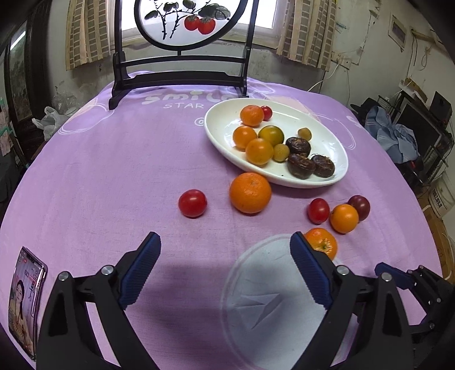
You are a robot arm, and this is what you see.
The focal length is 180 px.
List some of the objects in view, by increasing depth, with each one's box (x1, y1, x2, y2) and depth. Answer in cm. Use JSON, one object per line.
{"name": "orange cherry tomato", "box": [304, 228, 338, 260], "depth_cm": 14.8}
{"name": "red cherry tomato", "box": [178, 189, 207, 218], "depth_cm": 17.2}
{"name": "orange cherry tomato", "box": [330, 204, 359, 234], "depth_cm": 17.2}
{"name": "red cherry tomato", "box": [307, 198, 330, 225], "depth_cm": 18.4}
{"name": "red cherry tomato", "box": [347, 195, 370, 221], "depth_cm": 18.4}
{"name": "orange cherry tomato", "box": [245, 138, 274, 166], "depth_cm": 21.8}
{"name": "dark brown mushroom", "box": [287, 154, 316, 179], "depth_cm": 21.9}
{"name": "dark brown mushroom", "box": [311, 155, 335, 178], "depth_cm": 22.7}
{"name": "orange cherry tomato", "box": [233, 126, 257, 150], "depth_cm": 24.0}
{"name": "dark brown mushroom", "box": [286, 137, 311, 157], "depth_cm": 24.9}
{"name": "white oval plate", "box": [204, 98, 348, 188], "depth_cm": 29.8}
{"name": "red cherry tomato", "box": [261, 106, 273, 121], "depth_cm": 32.3}
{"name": "black wooden decorative stand", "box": [109, 0, 259, 110], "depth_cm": 36.6}

